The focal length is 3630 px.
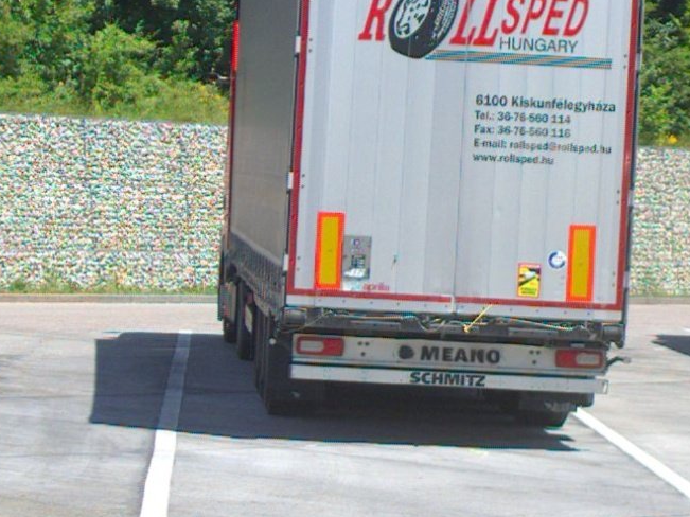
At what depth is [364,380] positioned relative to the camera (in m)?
29.6

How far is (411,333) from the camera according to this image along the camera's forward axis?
92.2 ft

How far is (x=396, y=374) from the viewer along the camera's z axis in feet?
88.0

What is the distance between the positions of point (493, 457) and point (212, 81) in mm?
31996

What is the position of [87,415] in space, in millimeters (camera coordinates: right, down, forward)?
(-1989, 1208, 28047)

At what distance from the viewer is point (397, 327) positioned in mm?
26768

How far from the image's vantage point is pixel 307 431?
27.4 m

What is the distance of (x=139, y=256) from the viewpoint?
5452 cm

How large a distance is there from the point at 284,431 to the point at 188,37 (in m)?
33.7

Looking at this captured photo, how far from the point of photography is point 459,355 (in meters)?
27.0

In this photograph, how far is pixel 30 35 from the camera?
56.1 meters

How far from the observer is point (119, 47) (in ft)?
191

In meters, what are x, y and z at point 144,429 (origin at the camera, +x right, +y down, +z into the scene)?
(-1.49, 1.27, 27.00)

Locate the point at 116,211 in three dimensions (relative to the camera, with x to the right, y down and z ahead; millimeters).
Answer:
(-3432, -704, 54361)
